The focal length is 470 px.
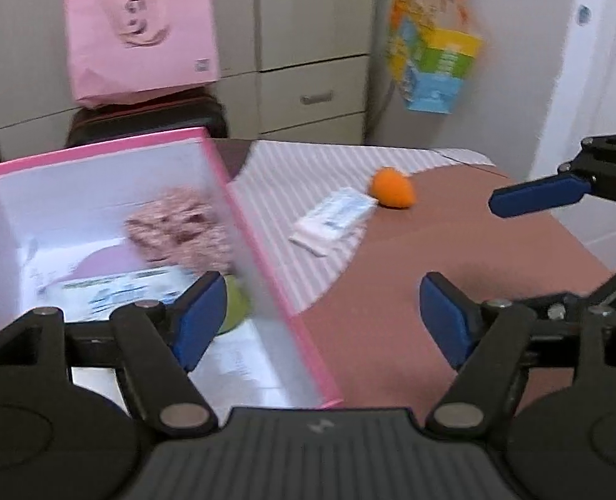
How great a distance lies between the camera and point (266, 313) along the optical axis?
303 millimetres

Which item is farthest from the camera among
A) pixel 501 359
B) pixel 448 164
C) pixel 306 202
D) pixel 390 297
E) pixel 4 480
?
pixel 448 164

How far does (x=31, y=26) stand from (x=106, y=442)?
105.4cm

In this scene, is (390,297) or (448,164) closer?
(390,297)

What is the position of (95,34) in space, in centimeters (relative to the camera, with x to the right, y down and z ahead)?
(-43.4, -41.5, 79.4)

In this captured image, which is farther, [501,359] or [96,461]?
[501,359]

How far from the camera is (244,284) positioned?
341 millimetres

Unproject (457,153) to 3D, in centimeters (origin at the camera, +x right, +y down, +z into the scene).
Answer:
(19.9, -12.5, 58.9)

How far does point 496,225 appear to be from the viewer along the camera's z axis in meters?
0.480

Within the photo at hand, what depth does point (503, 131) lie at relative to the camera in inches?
33.72

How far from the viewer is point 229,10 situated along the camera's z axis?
0.985 m

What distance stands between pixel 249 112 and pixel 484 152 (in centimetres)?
61.8

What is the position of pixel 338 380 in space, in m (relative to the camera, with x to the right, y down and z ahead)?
(0.022, 0.099, 0.342)

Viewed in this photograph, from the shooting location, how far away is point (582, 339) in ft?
0.275

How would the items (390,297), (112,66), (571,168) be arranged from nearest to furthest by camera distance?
1. (571,168)
2. (390,297)
3. (112,66)

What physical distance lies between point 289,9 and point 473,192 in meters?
0.785

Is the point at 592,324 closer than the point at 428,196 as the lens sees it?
Yes

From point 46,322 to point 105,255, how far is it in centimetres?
30.5

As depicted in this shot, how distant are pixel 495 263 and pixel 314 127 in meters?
0.984

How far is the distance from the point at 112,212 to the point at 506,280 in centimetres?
37.7

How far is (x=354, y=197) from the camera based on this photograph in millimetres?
472

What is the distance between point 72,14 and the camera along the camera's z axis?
0.765 m

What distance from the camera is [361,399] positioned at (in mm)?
329
